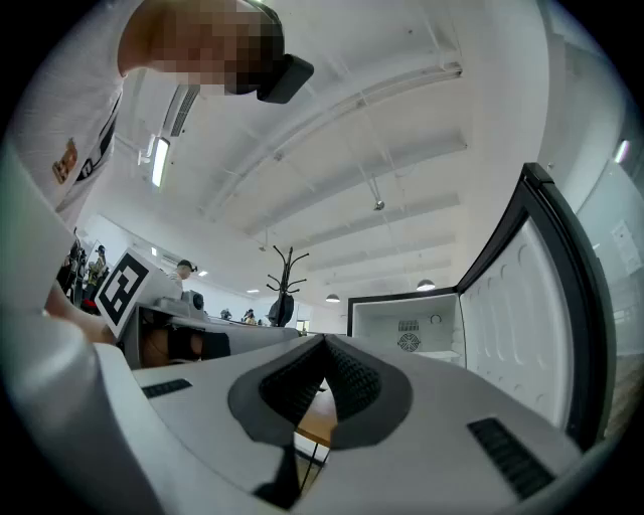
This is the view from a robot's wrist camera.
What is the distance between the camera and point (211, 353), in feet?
0.3 feet
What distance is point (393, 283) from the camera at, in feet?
20.3 feet
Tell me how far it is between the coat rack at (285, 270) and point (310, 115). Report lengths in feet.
8.2 feet
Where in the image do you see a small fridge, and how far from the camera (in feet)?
(409, 332), 2.2 feet
